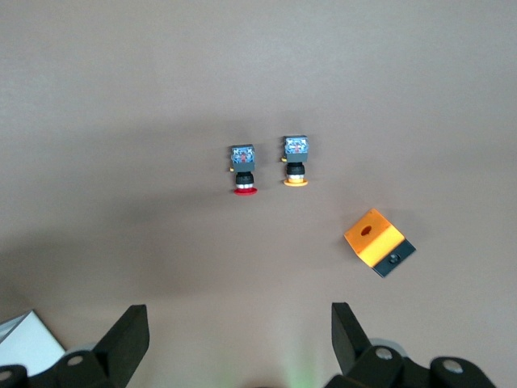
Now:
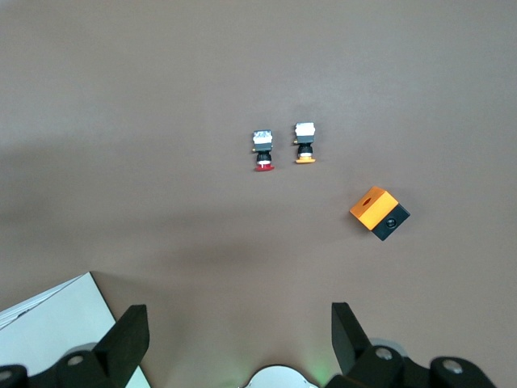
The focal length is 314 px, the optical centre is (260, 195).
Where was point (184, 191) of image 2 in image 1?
[145, 216]
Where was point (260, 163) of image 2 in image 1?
[240, 187]
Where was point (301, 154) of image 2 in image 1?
[291, 176]
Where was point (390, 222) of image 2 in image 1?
[393, 258]
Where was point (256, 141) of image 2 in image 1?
[235, 160]
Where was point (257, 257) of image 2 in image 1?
[236, 286]
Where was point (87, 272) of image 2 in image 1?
[31, 311]
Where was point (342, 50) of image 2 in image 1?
[346, 41]
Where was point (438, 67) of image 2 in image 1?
[461, 67]
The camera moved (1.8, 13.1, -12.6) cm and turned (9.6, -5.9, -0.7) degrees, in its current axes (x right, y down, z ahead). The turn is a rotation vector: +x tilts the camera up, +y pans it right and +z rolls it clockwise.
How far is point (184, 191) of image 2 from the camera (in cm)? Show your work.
Same point in image 1: (145, 216)
Lens distortion: small
Corrected for the turn = (145, 216) rotated by (-9.6, 5.9, 0.7) degrees = (178, 267)
Disparity in y = 267 - 191 = 76 px
Pixels from centre = 267 - 195 = 72 px
Depth = (focal length × move down - pixels from centre × move ahead) / disparity = (314 × 13.1 - 72 × (-12.6)) / 76 = (4113.4 - (-907.2)) / 76 = 5020.6 / 76 = 66.1 cm
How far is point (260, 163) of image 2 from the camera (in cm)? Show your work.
Same point in image 1: (240, 187)
Lens distortion: small
Corrected for the turn = (240, 187) rotated by (-9.6, 5.9, 0.7) degrees = (272, 240)
Disparity in y = 240 - 163 = 77 px
Pixels from centre = 240 - 195 = 45 px
Depth = (focal length × move down - pixels from centre × move ahead) / disparity = (314 × 13.1 - 45 × (-12.6)) / 77 = (4113.4 - (-567)) / 77 = 4680.4 / 77 = 60.8 cm
